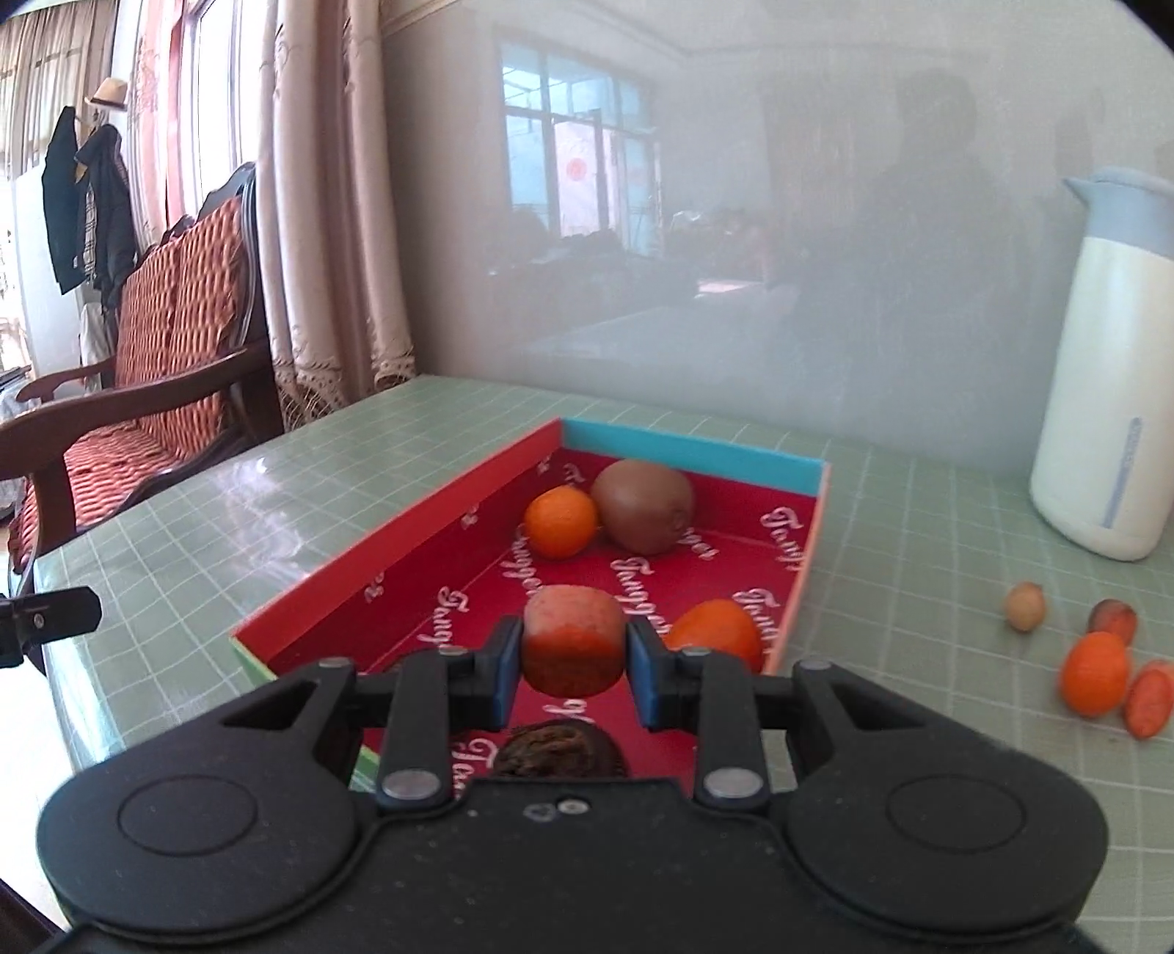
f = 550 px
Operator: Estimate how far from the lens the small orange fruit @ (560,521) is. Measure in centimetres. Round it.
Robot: 29cm
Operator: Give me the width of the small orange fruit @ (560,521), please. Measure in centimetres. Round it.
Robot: 4cm
